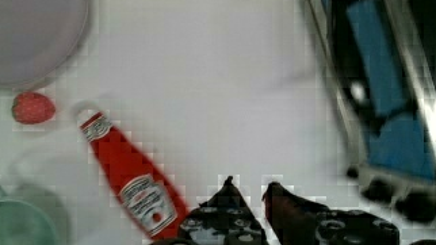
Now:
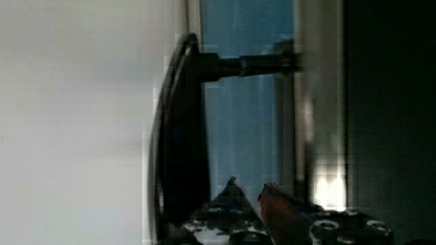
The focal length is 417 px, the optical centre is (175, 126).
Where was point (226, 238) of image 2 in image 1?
on the gripper
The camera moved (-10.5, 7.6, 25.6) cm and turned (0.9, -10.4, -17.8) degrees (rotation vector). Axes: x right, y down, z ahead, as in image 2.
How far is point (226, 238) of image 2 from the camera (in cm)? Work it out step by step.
In image 1: it moves with the camera, so can't triangulate
Estimated depth: about 12.0 cm
